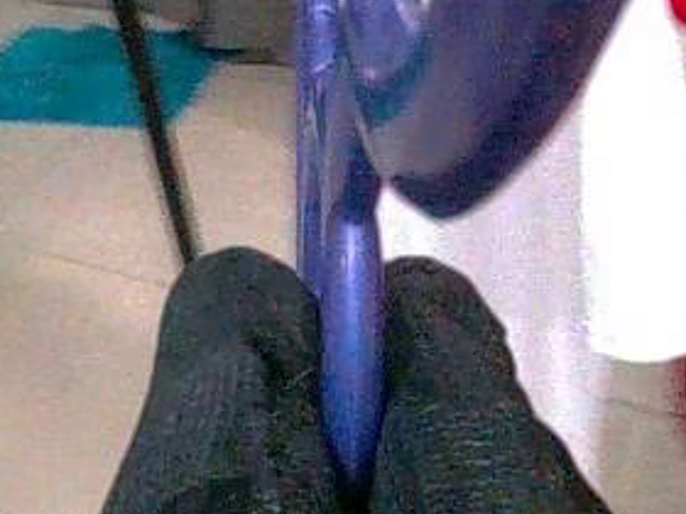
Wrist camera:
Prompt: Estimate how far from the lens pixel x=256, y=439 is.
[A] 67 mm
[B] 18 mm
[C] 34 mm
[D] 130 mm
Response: [A]

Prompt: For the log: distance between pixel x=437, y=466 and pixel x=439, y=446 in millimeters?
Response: 2 mm

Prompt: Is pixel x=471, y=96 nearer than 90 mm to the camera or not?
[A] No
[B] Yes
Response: [B]

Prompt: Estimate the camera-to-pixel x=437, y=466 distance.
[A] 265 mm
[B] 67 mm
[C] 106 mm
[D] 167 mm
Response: [B]

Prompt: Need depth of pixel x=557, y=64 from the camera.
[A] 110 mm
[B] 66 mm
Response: [B]

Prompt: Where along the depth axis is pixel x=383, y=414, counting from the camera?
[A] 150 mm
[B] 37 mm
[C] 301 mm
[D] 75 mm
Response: [D]

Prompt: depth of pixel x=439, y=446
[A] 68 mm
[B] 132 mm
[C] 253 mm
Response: [A]

